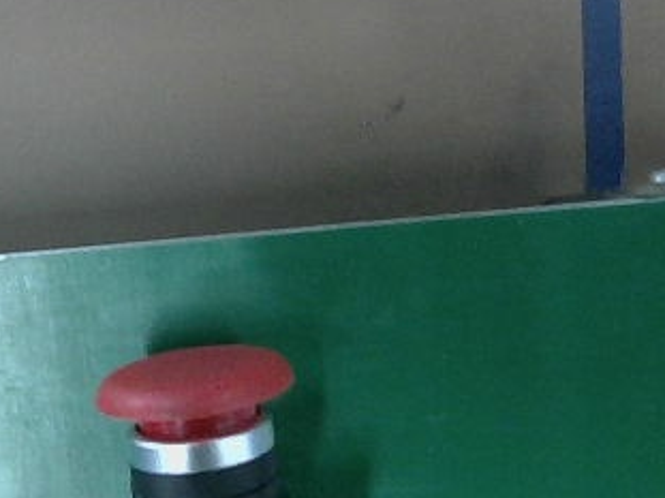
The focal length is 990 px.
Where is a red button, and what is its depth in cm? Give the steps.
Location: (204, 392)
Opposite edges: (96, 400), (286, 387)
Apparent span = √((286 − 96)² + (400 − 387)²) = 190 px
Actual span ≈ 4.0 cm
Depth = focal length × actual span ÷ apparent span = 990 × 4.0 ÷ 190 = 20.8 cm
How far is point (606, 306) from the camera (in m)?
0.208
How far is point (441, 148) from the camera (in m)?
0.275
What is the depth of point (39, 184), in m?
0.286
